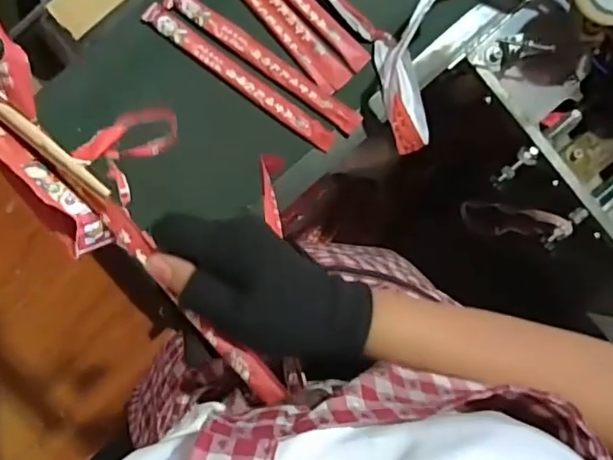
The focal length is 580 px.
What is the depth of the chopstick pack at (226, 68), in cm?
77.7
